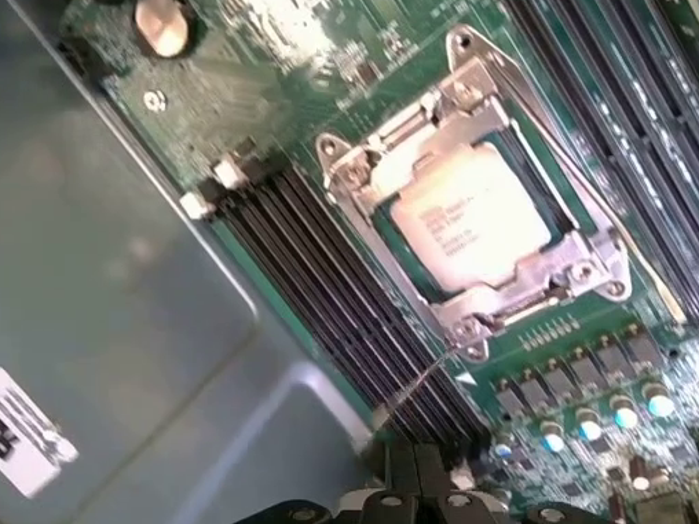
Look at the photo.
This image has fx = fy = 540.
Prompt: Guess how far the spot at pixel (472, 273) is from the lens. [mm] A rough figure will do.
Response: roughly 186 millimetres

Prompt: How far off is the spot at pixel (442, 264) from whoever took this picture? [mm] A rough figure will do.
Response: roughly 188 millimetres

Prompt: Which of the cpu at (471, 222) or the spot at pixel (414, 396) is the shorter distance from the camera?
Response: the cpu at (471, 222)

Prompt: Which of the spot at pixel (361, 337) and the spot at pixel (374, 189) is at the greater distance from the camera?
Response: the spot at pixel (361, 337)

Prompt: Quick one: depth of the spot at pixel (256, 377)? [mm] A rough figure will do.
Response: roughly 206 millimetres

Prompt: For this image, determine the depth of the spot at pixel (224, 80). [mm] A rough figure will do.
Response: roughly 197 millimetres

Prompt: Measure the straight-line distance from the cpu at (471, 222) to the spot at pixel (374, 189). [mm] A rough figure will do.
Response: roughly 34 millimetres

